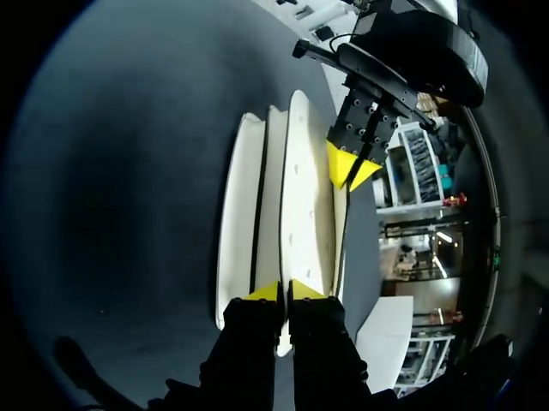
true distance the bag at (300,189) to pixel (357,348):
47.3 cm
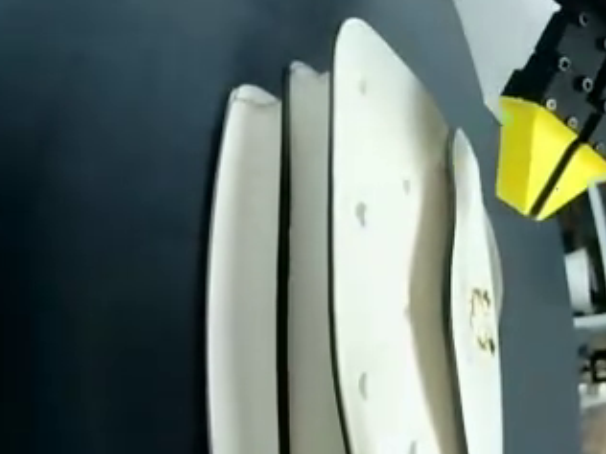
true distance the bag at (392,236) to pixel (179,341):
7.7 cm
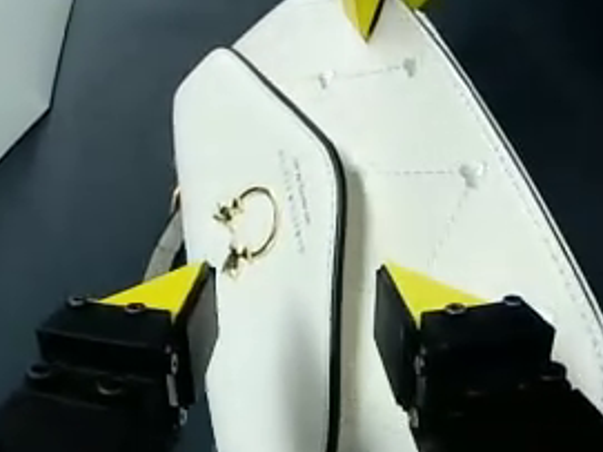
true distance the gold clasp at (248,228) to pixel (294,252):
2.7 cm
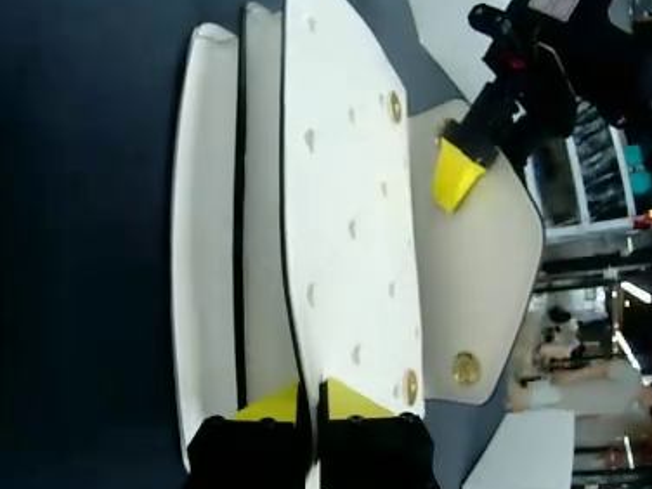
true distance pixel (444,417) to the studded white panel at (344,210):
30.5 cm
